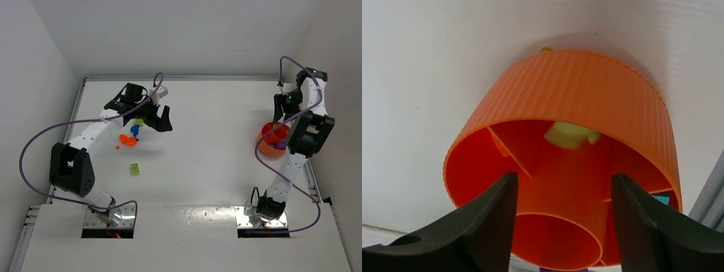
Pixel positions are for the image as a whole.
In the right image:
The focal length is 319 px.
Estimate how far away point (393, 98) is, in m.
0.294
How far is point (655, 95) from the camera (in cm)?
20.5
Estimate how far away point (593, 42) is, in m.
0.223
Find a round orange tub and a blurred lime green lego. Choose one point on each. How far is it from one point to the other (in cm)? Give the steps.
Round orange tub: at (572, 99), depth ≈ 16.0 cm
Blurred lime green lego: at (568, 134), depth ≈ 20.0 cm
Offset in the image plane ≈ 1.8 cm
Depth offset = 20.0 - 16.0 = 4.0 cm
Distance = √(offset in the image plane² + depth offset²) = √(1.8² + 4.0²) = 4.4 cm
